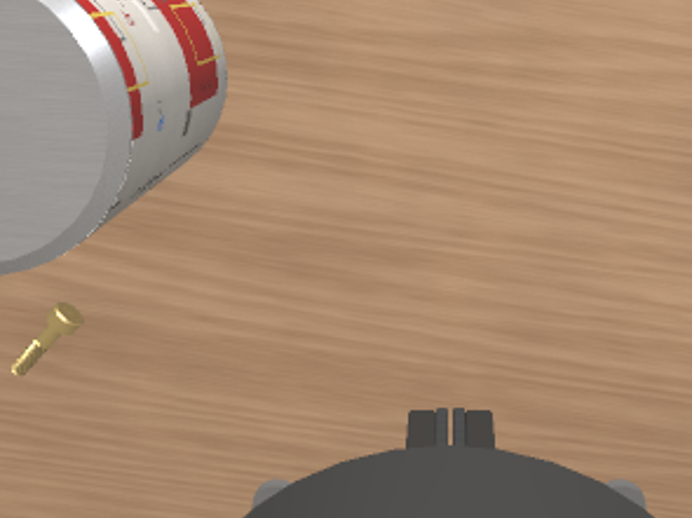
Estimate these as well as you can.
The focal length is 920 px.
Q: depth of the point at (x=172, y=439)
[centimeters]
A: Approximately 35.1 cm.
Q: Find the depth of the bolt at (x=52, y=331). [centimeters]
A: 33.3 cm.
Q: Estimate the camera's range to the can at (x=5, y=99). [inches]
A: That's 8.1 in.
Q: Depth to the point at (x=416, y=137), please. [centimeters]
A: Roughly 31.0 cm.
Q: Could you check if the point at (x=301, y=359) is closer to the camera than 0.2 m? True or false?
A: False
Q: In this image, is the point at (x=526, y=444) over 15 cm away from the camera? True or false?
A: True
